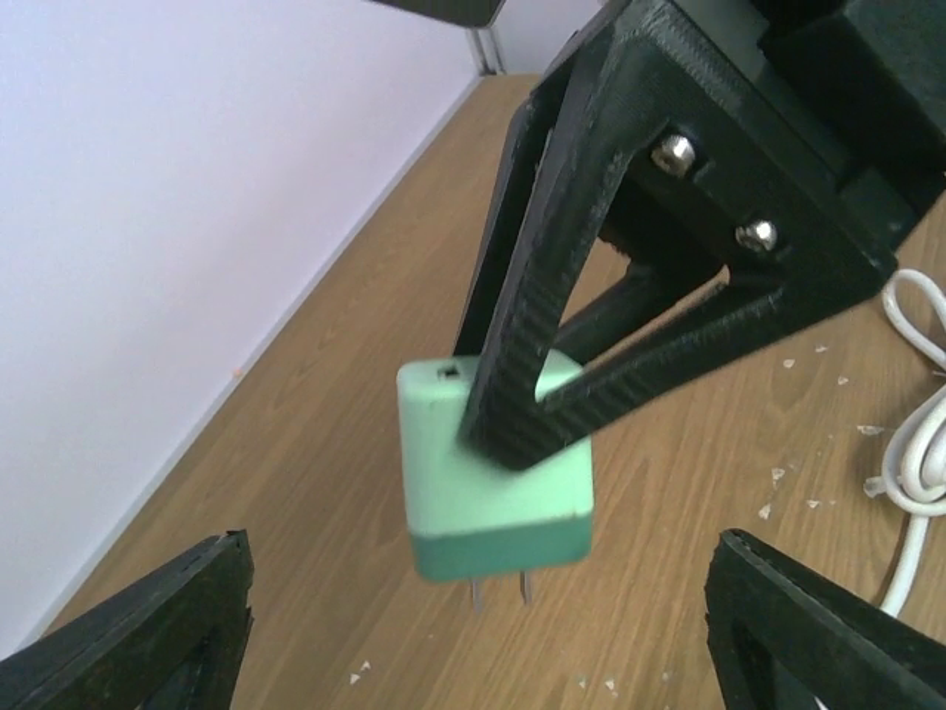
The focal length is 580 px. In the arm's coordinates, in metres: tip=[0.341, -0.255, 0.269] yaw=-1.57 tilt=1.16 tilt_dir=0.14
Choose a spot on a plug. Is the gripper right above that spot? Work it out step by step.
Plug: pixel (495, 496)
Spot straight below the gripper: below the image
Gap right in the image ~ 0.000 m
Gap up in the image ~ 0.021 m
Image right, in the arm's axes = (cos(yaw), sin(yaw)) = (cos(-1.57), sin(-1.57)) = (0.001, -1.000)
Image up, in the arm's axes = (-sin(yaw), cos(yaw)) = (1.000, 0.001)
Move = gap right * image right + gap up * image up = 0.000 * (0.001, -1.000) + 0.021 * (1.000, 0.001) = (0.021, 0.000) m
Target = tip + move = (0.341, -0.255) + (0.021, 0.000) = (0.362, -0.255) m
Distance to move = sqrt(0.021**2 + 0.000**2) = 0.021 m
Lined up (within 0.02 m)? 0.021 >= 0.02, so no
